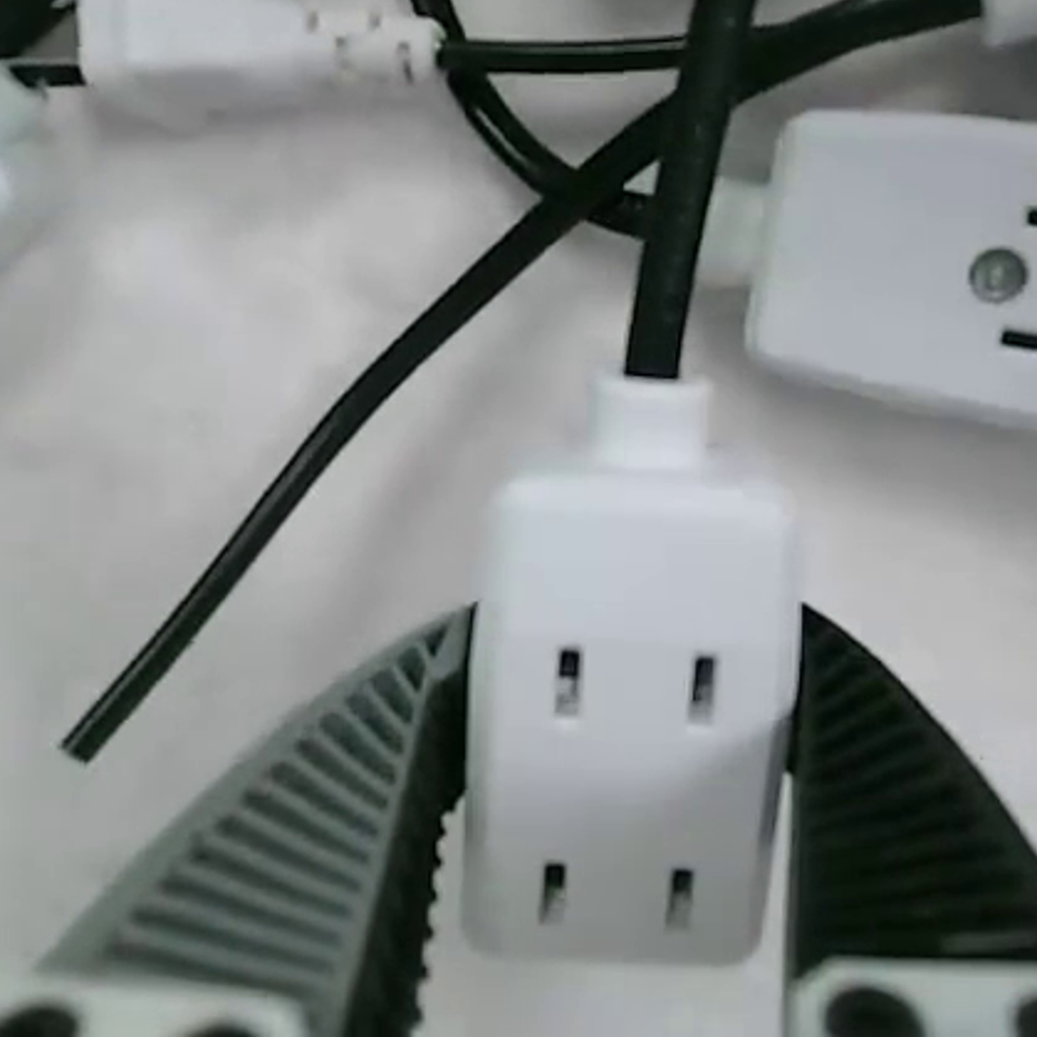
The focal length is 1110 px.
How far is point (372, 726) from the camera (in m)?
0.104
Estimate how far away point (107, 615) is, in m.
0.164
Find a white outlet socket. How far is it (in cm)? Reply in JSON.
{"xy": [632, 768], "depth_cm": 10.4}
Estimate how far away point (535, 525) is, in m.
0.102
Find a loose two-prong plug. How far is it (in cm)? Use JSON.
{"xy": [226, 35], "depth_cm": 12.9}
